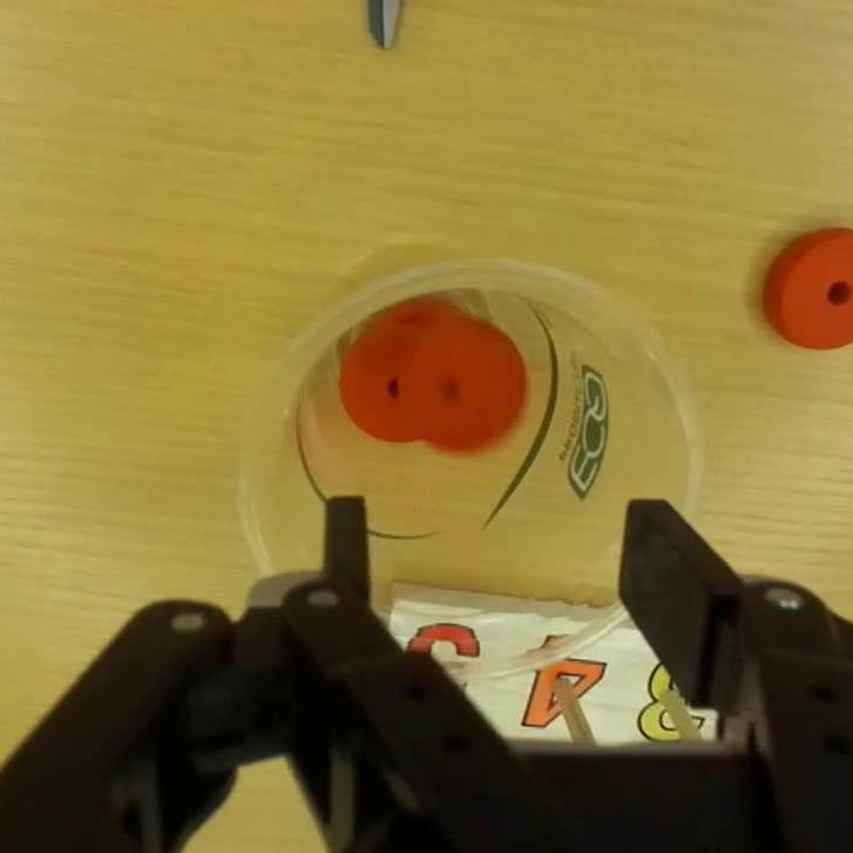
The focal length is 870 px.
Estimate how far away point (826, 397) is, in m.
0.287
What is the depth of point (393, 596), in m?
0.309
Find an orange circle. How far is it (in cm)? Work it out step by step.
Pixel: (829, 282)
Edge pixels: (830, 229), (830, 348)
Span in the image = 348 - 229 = 119 px
Real span: about 3.7 cm
Depth = focal length * real span / span in the image = 870 * 3.7 / 119 = 27.1 cm
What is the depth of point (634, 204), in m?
0.261
